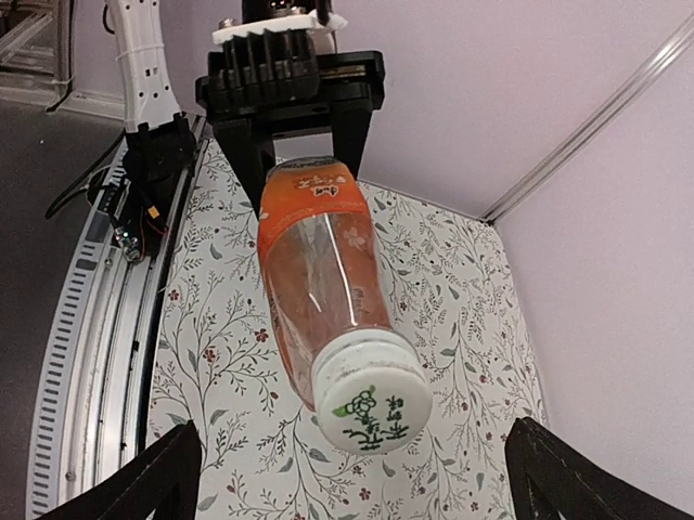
### how far the white cap from gripper fingers
I need it in millimeters.
The gap between the jaw tips and the white cap is about 23 millimetres.

### hand lined up w/ the bottle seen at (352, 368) to within 50 millimetres? Yes or no?
yes

### Is the orange label left or right of the robot hand?
Aligning the TCP with the orange label requires a shift to the left.

